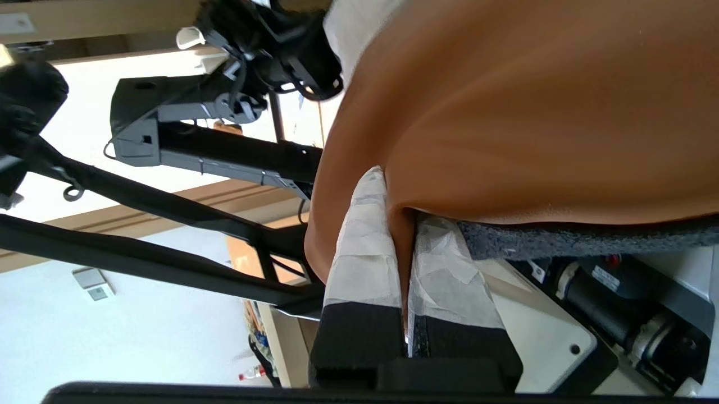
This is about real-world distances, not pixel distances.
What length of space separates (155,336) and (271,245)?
4.768 ft

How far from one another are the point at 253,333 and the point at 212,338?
0.628 ft

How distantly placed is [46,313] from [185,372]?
21.92 inches

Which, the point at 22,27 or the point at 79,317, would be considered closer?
the point at 22,27

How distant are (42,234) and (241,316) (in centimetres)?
150.6

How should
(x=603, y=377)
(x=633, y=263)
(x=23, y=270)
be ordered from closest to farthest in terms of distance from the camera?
(x=603, y=377), (x=633, y=263), (x=23, y=270)

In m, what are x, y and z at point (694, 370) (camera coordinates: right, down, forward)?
(0.467, 0.232, 0.500)

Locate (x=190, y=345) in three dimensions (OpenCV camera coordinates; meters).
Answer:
(-0.712, 0.596, 1.504)

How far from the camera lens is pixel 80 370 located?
4.508 ft

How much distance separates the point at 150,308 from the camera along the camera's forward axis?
4.588 ft

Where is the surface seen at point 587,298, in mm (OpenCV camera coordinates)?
(360, 150, 568)

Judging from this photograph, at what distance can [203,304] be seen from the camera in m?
1.471

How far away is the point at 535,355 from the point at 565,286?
0.940 ft

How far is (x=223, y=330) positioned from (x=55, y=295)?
603 mm

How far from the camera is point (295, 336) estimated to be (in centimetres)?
141.7

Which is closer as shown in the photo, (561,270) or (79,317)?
(561,270)

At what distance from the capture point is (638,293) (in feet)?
1.618

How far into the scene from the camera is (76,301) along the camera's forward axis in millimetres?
1295

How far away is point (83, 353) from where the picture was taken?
1360 millimetres

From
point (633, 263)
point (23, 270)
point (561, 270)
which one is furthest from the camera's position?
point (23, 270)

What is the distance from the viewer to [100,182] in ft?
0.722

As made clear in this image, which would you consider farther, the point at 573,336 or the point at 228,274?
the point at 573,336

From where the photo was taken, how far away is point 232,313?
1.528m
